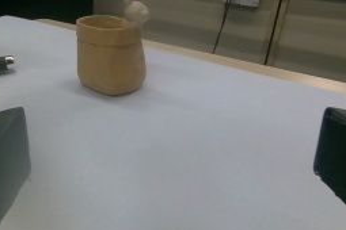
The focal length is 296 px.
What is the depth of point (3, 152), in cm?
7.3
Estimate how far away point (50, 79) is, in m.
0.379
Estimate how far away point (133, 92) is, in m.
0.355
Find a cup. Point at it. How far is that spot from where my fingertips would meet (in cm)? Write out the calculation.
Where the fingertips would meet: pixel (168, 119), depth ≈ 11.2 cm
Cup: pixel (111, 56), depth ≈ 32.2 cm
Forward = object depth - fingertip depth = 32.2 - 11.2 = 21.0 cm
Right of the fingertips ≈ -4.4 cm
Down from the fingertips ≈ -5.4 cm
Total distance = sqrt(forward^2 + right^2 + down^2) = sqrt(21.0^2 + (-4.4)^2 + (-5.4)^2) = 22.1 cm
